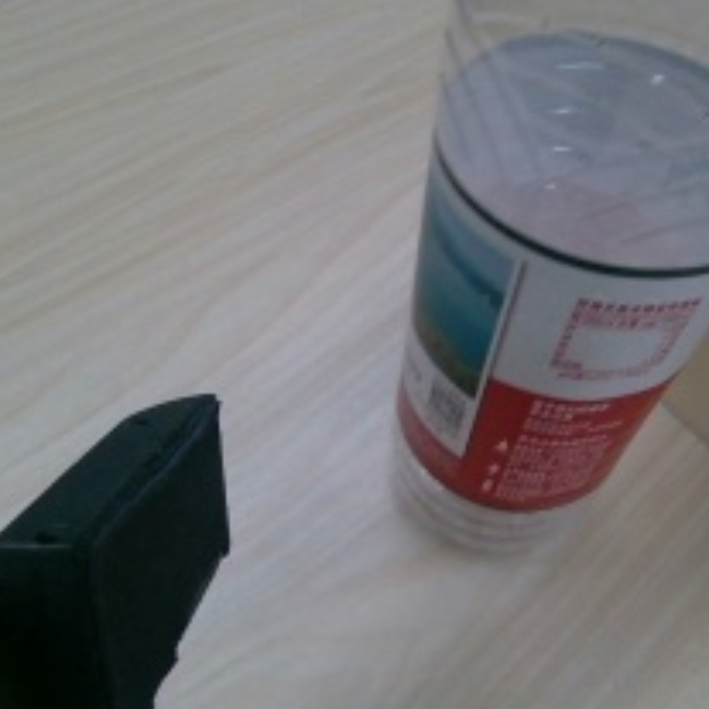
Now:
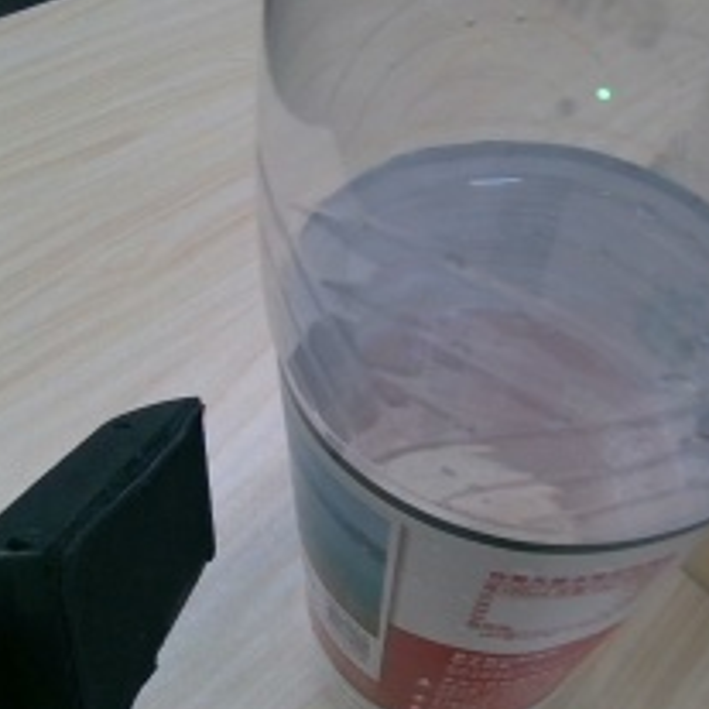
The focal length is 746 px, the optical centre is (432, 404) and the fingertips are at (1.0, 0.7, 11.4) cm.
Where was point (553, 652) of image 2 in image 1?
[605, 405]
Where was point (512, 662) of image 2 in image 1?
[575, 413]
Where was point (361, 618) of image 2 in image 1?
[464, 381]
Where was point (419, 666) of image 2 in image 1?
[503, 424]
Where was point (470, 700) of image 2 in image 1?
[535, 466]
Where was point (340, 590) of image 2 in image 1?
[450, 358]
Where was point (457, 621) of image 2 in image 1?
[543, 361]
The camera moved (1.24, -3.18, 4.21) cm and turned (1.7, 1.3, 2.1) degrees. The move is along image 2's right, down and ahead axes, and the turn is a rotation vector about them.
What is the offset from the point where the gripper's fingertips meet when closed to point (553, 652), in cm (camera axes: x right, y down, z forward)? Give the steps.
Same point in image 1: (605, 405)
Lens distortion: small
Without the rotation = (605, 405) rotated by (-1.7, -1.3, -2.1) degrees = (588, 421)
Parallax in y = 421 - 652 = -231 px
Pixels from centre = 421 - 404 = 17 px
Depth = (focal length * move down - pixels from centre * move ahead) / parallax = (746 * (-3.18) - 17 * 4.21) / (-231) = (-2372.28 - 71.57) / (-231) = -2443.85 / (-231) = 10.6 cm
Right of the camera = (x - centre x) * depth / focal length = (553 - 432) * 10.6 / 746 = 1.7 cm
Down from the camera = (y - centre y) * depth / focal length = (652 - 404) * 10.6 / 746 = 3.5 cm
Offset = (right, down, depth) - fingertips = (1.7, 3.5, 10.6) - (1.0, 0.7, 11.4) = (0.7, 2.8, -0.8) cm
Between the fingers? no
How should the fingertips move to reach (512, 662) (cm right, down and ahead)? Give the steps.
Same point in image 1: (575, 413)
Lens distortion: small
Without the rotation = (575, 413) rotated by (-1.7, -1.3, -2.1) degrees = (558, 430)
Parallax in y = 430 - 662 = -232 px
Pixels from centre = 430 - 404 = 26 px
Depth = (focal length * move down - pixels from centre * move ahead) / parallax = (746 * (-3.18) - 26 * 4.21) / (-232) = (-2372.28 - 109.46) / (-232) = -2481.74 / (-232) = 10.7 cm
Right of the camera = (x - centre x) * depth / focal length = (512 - 432) * 10.7 / 746 = 1.1 cm
Down from the camera = (y - centre y) * depth / focal length = (662 - 404) * 10.7 / 746 = 3.7 cm
Offset = (right, down, depth) - fingertips = (1.1, 3.7, 10.7) - (1.0, 0.7, 11.4) = (0.1, 3.0, -0.7) cm
Between the fingers? no
